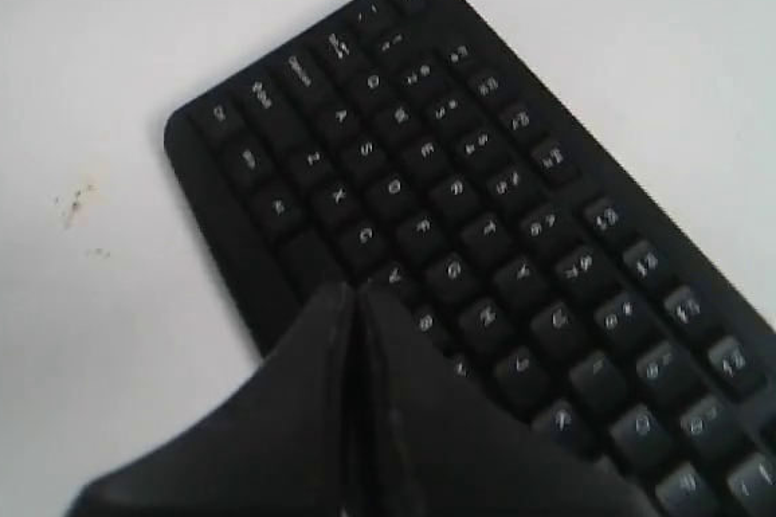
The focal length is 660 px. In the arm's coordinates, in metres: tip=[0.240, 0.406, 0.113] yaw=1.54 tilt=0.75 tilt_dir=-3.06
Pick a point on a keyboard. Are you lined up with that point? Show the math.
Keyboard: at (392, 152)
Where the gripper would land, going straight down: (377, 407)
Error right in the picture ≈ 0.007 m
Error up in the picture ≈ 0.092 m
Picture right, in the arm's axes = (cos(yaw), sin(yaw)) = (cos(1.54), sin(1.54)) = (0.031, 1.000)
Picture up, in the arm's axes = (-sin(yaw), cos(yaw)) = (-1.000, 0.031)
Move = error right × picture right + error up × picture up = 0.007 × (0.031, 1.000) + 0.092 × (-1.000, 0.031) = (-0.092, 0.010) m
Goal = tip + move = (0.240, 0.406) + (-0.092, 0.010) = (0.148, 0.416) m
Length of the move = √((-0.092)² + 0.010²) = 0.093 m
Lined up (within 0.02 m)? 0.093 ≥ 0.02, so no
